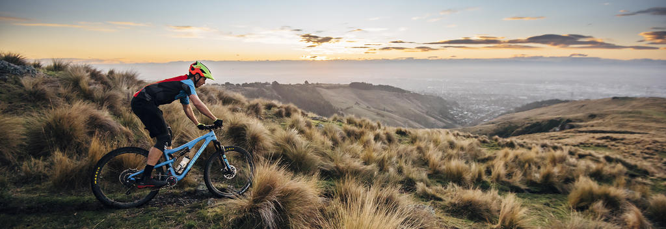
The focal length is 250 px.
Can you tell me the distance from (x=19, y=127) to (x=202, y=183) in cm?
382

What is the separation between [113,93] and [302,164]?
6.98m

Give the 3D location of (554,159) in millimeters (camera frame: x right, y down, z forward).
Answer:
(10395, 2091, 11555)

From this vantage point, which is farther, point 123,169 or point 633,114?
point 633,114

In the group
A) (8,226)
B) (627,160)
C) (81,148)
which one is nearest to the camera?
(8,226)

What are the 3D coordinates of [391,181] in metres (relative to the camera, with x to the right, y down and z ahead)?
(1.54, 1.77, 6.46)

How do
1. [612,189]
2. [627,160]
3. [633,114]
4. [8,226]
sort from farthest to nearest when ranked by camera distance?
1. [633,114]
2. [627,160]
3. [612,189]
4. [8,226]

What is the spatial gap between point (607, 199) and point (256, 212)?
929cm

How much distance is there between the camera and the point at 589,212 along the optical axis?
638 centimetres

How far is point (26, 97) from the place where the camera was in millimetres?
6906

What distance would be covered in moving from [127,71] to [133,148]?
38.6 ft

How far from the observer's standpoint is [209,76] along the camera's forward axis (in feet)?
14.1

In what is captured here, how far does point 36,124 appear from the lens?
513cm

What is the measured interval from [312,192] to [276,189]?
2.15 ft

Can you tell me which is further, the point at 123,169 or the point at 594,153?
the point at 594,153

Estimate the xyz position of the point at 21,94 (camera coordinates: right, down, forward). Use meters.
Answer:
(-8.78, -0.56, 6.93)

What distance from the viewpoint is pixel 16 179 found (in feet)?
13.4

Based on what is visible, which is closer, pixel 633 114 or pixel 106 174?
pixel 106 174

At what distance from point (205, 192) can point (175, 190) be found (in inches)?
20.2

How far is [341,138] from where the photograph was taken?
10977mm

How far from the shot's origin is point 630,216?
18.9ft

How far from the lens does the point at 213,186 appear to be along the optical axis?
14.7 feet

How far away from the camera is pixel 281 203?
393 cm
